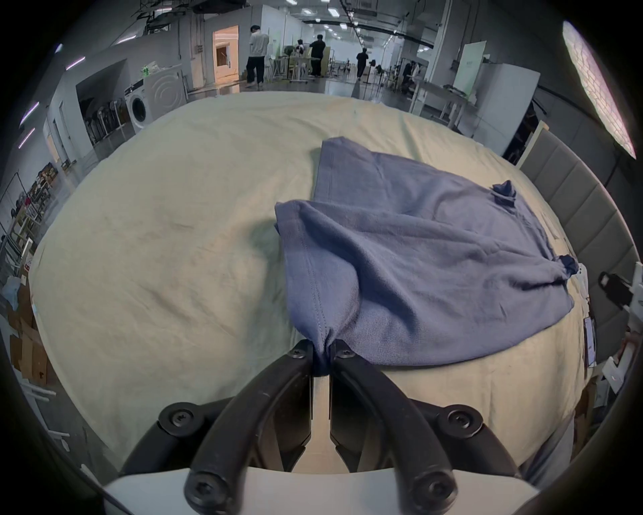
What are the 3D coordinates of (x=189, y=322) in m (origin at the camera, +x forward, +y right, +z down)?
(0.130, -0.112, 0.054)

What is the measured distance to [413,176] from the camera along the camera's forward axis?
0.894 feet

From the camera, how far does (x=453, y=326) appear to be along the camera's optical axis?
14.5cm

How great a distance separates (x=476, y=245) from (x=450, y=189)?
0.128 meters

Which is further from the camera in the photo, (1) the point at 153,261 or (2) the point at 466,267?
(2) the point at 466,267

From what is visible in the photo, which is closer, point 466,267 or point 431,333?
point 431,333

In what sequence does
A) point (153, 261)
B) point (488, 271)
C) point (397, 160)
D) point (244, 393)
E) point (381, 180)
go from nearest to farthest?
point (244, 393) → point (153, 261) → point (488, 271) → point (381, 180) → point (397, 160)

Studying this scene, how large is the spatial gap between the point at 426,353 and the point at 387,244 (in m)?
0.110

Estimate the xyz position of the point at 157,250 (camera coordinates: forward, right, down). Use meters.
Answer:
(0.161, -0.184, -0.008)

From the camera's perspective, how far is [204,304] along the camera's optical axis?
5.55 inches

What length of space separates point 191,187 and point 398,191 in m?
0.296

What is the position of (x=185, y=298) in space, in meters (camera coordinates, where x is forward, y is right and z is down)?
(0.140, -0.122, 0.036)

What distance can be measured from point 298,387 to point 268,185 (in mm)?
224

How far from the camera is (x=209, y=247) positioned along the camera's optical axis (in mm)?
171

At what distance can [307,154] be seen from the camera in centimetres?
28.0

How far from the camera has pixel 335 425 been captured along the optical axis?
7.5cm

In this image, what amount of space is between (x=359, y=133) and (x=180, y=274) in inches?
16.54

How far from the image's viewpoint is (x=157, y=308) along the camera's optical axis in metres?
0.130

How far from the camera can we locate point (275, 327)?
0.140 metres

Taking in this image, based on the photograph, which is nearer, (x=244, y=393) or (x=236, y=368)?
(x=244, y=393)

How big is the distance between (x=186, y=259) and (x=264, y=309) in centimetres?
9.9

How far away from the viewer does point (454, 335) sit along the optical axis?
14.1cm

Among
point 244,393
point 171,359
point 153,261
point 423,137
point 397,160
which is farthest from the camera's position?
point 423,137
